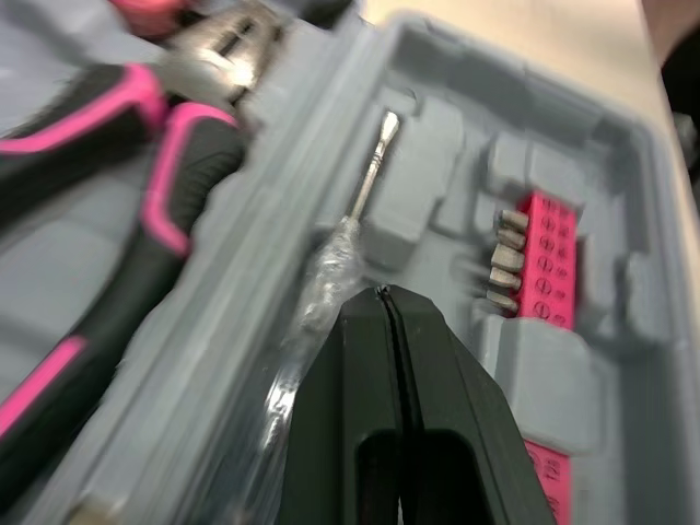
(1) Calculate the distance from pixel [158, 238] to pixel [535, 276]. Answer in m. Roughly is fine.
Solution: Looks like 0.10m.
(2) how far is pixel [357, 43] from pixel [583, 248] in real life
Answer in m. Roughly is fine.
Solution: Roughly 0.11m in a straight line.
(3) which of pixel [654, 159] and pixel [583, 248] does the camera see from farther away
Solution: Probably pixel [654, 159].
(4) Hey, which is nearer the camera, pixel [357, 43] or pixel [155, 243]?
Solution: That would be pixel [155, 243].
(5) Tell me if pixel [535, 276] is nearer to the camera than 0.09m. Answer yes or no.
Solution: No.
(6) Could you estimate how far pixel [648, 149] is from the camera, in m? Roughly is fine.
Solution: Pixel [648, 149] sits about 0.17m away.
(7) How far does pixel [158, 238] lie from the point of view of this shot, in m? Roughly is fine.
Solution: The camera is 0.10m from pixel [158, 238].
